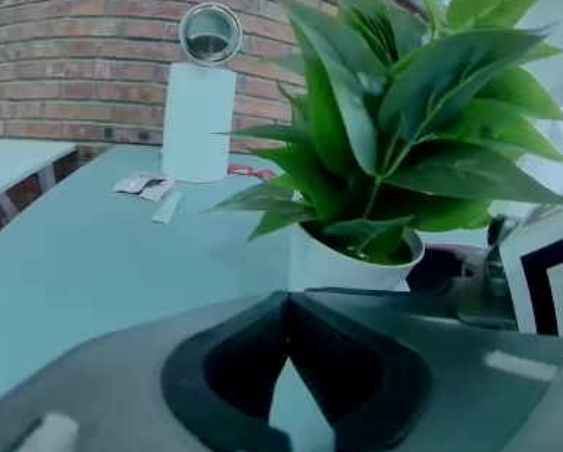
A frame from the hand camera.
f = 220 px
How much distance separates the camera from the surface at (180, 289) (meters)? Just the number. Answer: 0.202
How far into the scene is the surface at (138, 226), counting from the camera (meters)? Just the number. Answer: 0.260
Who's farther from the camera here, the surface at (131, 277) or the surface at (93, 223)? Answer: surface at (93, 223)
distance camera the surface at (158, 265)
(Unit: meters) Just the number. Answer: 0.217
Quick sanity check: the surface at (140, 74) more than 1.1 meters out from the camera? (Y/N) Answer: N.
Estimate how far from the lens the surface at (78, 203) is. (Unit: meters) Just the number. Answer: 0.260
